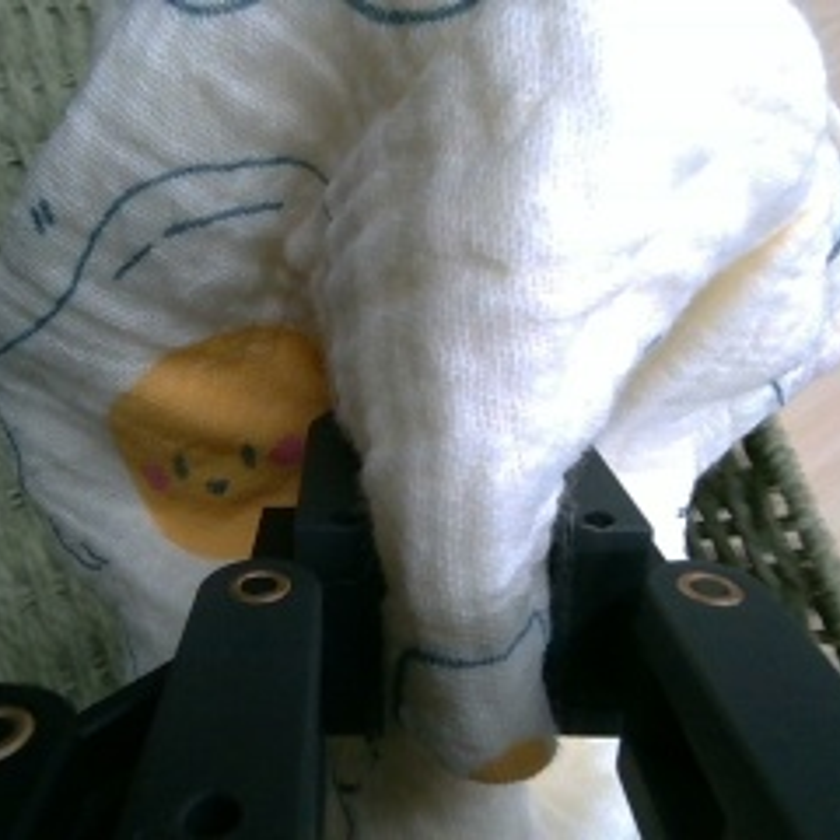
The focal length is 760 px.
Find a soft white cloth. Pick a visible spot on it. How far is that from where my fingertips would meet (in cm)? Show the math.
Where the fingertips would meet: pixel (440, 463), depth ≈ 11.2 cm
Soft white cloth: pixel (488, 222), depth ≈ 7.0 cm
Forward = object depth - fingertip depth = 7.0 - 11.2 = -4.2 cm
Right of the fingertips ≈ 0.0 cm
Down from the fingertips ≈ -2.5 cm
Total distance = √(forward² + right² + down²) = √((-4.2)² + 0.0² + (-2.5)²) = 4.9 cm
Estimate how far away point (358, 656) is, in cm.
8.0
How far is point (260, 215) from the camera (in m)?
0.091
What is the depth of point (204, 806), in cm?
4.8
